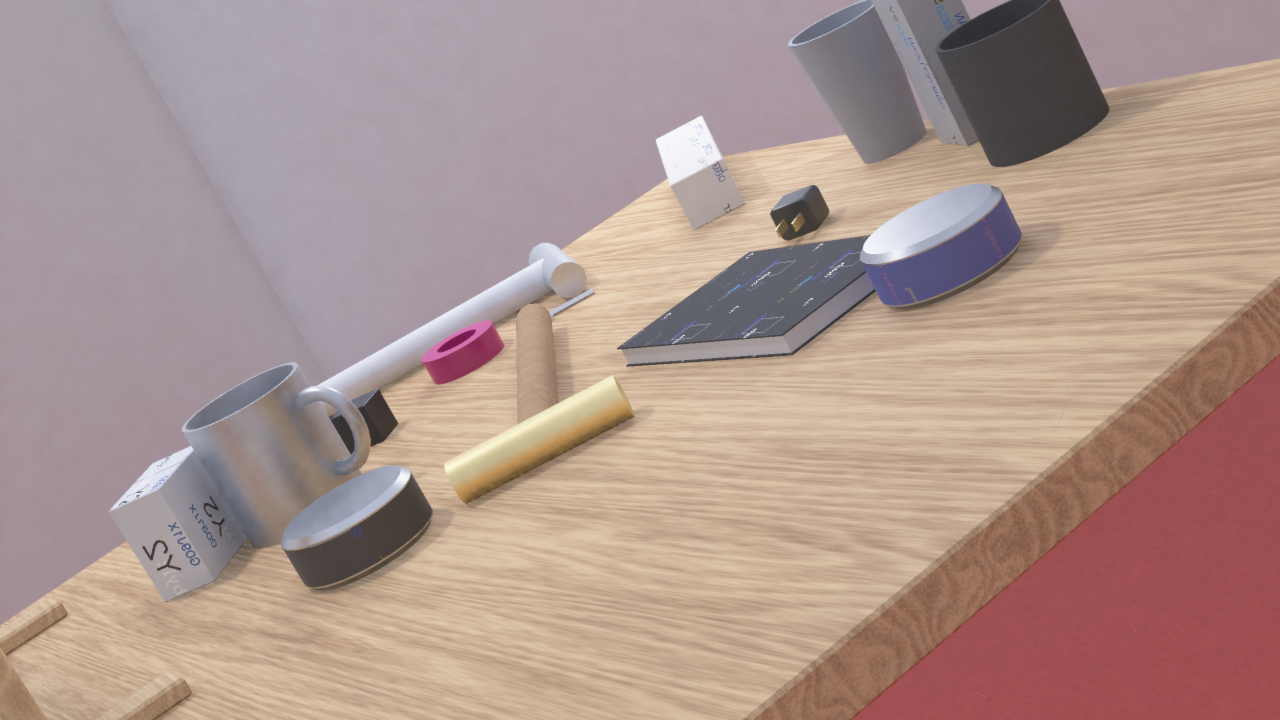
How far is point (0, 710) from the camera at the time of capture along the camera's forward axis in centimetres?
117.7

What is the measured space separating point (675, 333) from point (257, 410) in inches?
10.49

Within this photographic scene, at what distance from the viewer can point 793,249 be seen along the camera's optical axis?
1.39 m

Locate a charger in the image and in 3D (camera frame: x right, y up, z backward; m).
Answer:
(799, 213), at (0.104, 0.096, -1.459)

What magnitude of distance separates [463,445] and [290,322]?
13.656 ft

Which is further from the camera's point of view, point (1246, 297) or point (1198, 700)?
point (1198, 700)

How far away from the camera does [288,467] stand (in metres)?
1.40

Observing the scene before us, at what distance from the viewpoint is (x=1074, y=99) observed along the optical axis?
1.35 m

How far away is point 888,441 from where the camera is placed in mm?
1041

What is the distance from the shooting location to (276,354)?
5.41m

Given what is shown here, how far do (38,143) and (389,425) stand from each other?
3.61 metres

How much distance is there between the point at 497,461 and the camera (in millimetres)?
1272

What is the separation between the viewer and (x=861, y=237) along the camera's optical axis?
1336 mm

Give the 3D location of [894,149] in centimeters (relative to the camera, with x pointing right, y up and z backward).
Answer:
(17.6, 14.5, -154.0)

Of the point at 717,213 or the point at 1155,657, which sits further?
the point at 1155,657

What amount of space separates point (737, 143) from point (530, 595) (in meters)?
3.91

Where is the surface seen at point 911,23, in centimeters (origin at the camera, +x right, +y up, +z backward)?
(17.5, 21.7, -144.1)

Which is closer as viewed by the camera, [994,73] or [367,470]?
[994,73]
